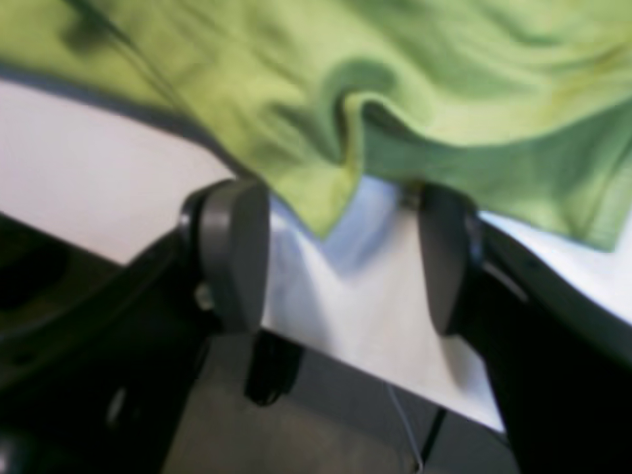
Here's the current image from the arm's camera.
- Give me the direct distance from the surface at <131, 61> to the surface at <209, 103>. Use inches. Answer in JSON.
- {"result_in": 1.4}
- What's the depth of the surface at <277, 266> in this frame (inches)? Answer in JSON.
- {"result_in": 5.3}
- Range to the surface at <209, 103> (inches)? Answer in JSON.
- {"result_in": 4.8}
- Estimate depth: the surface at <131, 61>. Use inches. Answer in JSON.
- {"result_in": 5.1}
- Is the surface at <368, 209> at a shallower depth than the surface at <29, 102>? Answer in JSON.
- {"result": true}
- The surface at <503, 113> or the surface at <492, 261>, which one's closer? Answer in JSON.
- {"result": "surface at <492, 261>"}
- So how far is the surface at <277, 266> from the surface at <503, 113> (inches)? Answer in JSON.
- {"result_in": 3.6}
